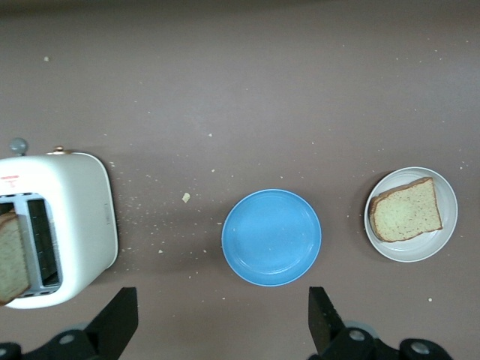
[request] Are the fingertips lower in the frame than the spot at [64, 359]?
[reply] No.
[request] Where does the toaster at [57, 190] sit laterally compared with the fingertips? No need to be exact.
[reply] 10 inches to the left.
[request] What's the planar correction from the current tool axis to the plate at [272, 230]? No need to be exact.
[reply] 3 inches to the right, then 3 inches down.
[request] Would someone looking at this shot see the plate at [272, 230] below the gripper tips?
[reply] No.
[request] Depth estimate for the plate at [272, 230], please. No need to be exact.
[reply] Around 23 inches.
